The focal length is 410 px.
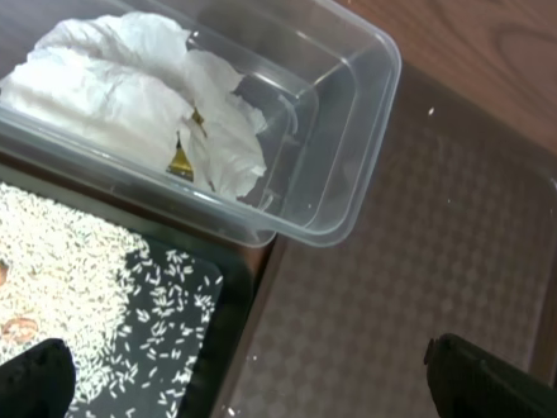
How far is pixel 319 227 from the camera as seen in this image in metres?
0.226

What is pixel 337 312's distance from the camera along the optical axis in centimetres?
33.2

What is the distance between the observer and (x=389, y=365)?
34.6cm

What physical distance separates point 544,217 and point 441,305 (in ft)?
0.515

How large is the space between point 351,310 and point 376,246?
0.058 m

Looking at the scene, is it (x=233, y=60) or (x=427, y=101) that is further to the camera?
(x=427, y=101)

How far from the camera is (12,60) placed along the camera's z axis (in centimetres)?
25.7

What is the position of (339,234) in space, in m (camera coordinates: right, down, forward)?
(0.032, 0.014, 0.220)

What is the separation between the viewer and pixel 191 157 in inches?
9.59

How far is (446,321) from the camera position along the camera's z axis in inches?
14.66

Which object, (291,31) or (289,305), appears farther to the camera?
(289,305)

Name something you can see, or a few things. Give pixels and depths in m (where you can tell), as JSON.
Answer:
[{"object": "black tray", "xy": [223, 300], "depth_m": 0.296}, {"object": "small yellow-green wrapper", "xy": [184, 161], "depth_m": 0.245}, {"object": "clear tub", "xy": [347, 175]}]

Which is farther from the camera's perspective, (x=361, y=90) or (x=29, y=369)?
(x=361, y=90)

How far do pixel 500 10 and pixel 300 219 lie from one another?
34.9 cm

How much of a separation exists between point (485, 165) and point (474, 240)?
0.242 feet

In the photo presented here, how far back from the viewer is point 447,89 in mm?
397

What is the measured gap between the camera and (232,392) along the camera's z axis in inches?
11.51

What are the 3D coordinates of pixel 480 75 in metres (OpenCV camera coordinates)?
(0.197, -0.131, 0.419)
